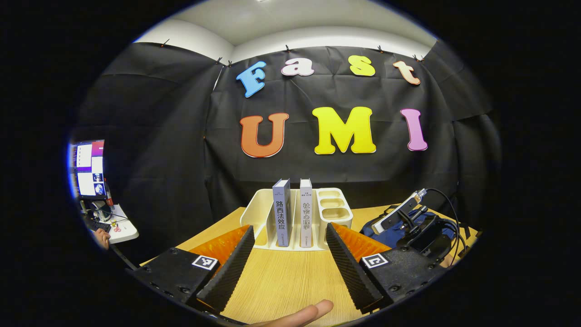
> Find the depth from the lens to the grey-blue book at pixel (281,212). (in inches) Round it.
That's 15 inches.
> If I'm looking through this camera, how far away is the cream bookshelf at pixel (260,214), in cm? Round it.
54 centimetres.
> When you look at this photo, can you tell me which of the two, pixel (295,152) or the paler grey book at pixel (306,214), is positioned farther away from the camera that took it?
Pixel (295,152) lies farther out.
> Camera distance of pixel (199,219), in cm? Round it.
Pixel (199,219) sits about 73 centimetres away.
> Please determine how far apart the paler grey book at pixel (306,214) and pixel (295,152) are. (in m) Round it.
It's about 0.44 metres.
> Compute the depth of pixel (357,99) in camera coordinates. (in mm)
Depth: 653 millimetres.
